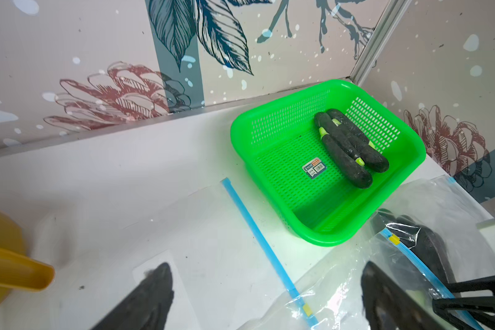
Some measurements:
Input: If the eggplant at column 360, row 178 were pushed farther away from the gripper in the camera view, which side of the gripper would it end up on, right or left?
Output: right
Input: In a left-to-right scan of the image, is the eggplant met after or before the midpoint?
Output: after
